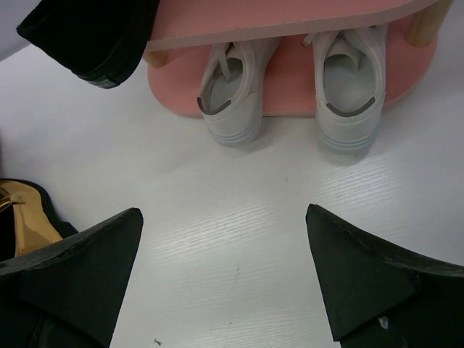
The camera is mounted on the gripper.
To push the white sneaker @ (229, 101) away from the black shoe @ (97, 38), should I put my hand on the right or left side of the white sneaker, as seen from the camera?
=> Left.
Nudging the black shoe sideways with fingers on its right side in the camera's view: toward the gripper or away from the gripper?
=> Away from the gripper.
